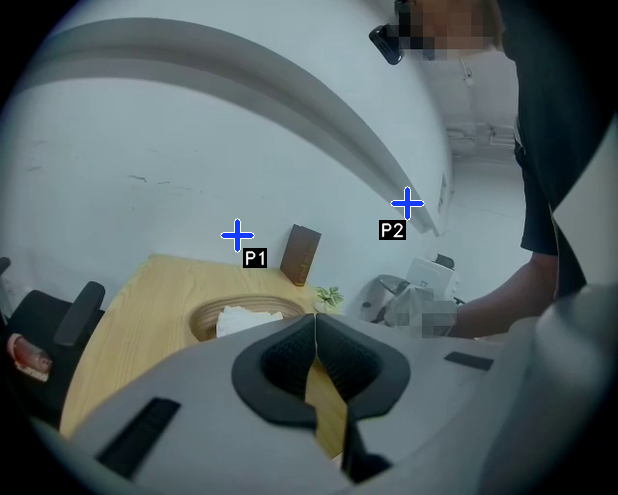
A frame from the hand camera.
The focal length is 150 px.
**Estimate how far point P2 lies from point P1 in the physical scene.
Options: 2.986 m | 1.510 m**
1.510 m

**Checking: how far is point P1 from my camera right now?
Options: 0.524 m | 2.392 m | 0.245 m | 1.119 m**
0.524 m

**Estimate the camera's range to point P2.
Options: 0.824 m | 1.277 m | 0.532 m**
1.277 m

